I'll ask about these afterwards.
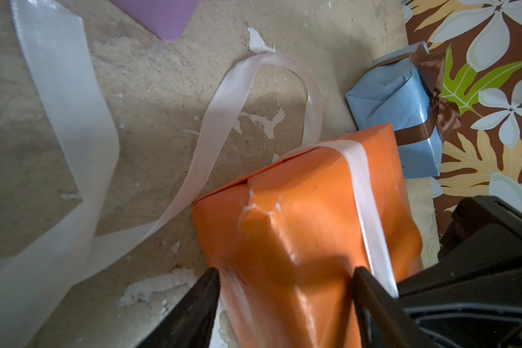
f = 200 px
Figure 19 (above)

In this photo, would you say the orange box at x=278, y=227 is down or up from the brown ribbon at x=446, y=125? Down.
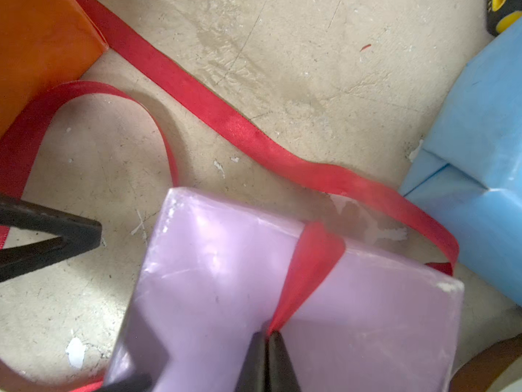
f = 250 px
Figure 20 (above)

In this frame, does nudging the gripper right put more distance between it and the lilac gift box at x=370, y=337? Nope.
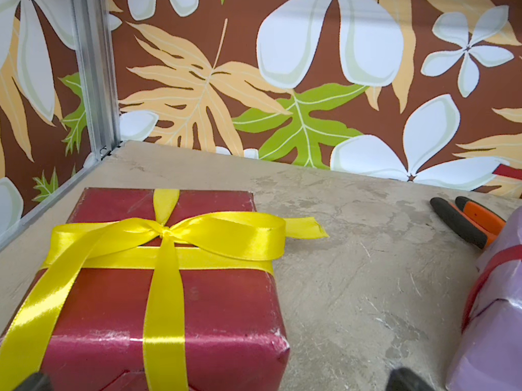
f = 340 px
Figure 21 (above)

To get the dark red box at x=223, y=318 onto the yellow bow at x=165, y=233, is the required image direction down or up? Up.
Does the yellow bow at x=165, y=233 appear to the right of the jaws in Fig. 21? Nope.
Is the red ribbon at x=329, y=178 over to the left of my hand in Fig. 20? Nope.
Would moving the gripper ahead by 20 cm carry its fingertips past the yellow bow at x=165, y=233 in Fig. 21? Yep.
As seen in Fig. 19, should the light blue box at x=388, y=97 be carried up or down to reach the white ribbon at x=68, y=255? Down.
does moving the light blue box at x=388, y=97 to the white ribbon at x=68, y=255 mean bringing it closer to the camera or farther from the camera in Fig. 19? Closer.
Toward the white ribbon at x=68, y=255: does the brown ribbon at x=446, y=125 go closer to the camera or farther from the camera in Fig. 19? Closer.
